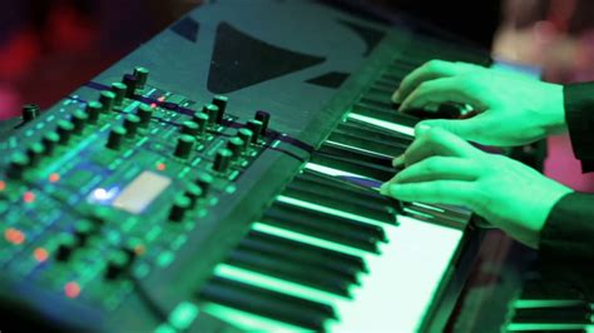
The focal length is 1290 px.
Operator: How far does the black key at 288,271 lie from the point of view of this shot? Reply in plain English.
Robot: The z-distance from the camera to the black key at 288,271 is 0.845 metres.
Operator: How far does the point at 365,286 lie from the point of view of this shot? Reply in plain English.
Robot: The z-distance from the camera to the point at 365,286 is 0.863 metres.
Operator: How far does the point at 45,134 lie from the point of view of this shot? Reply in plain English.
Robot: The z-distance from the camera to the point at 45,134 is 0.867 metres.
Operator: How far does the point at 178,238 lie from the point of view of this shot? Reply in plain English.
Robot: The z-distance from the camera to the point at 178,238 is 0.830 metres.
